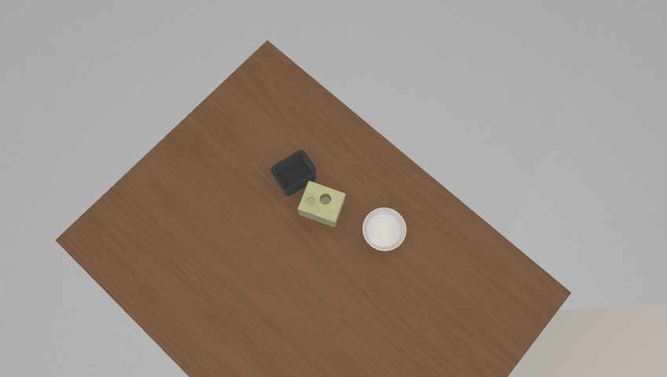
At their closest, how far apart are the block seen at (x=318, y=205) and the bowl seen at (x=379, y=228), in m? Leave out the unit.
0.049
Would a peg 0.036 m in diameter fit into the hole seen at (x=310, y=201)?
Nope.
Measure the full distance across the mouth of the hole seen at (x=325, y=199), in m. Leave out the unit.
0.021
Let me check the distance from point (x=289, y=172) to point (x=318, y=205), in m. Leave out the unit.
0.108
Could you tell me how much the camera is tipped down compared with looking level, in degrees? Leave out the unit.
75
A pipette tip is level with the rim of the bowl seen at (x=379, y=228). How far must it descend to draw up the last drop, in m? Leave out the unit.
0.016
